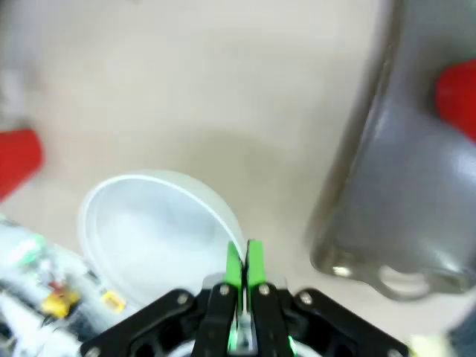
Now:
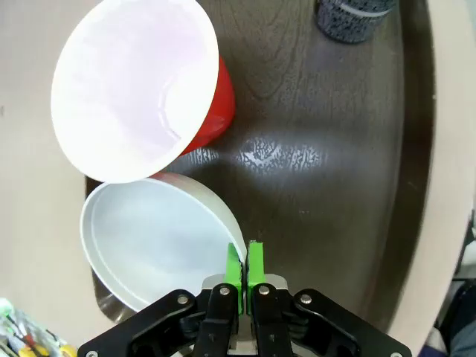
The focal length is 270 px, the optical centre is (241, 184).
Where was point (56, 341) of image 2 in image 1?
[95, 284]
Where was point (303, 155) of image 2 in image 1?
out of view
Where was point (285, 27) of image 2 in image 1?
out of view
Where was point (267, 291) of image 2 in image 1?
on the gripper
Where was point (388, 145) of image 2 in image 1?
out of view
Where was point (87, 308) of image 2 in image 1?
hidden
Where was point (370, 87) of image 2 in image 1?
out of view
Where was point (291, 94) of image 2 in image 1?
out of view
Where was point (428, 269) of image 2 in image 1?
out of view
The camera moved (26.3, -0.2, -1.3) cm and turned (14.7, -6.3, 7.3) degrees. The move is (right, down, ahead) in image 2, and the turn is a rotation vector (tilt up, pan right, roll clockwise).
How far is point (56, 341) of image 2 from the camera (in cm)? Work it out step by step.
In image 1: (95, 284)
Lens distortion: too large to triangulate
Depth ~ 53.5 cm
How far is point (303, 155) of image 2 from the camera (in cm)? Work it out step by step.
In image 1: out of view, so can't triangulate
Depth ~ 20.4 cm
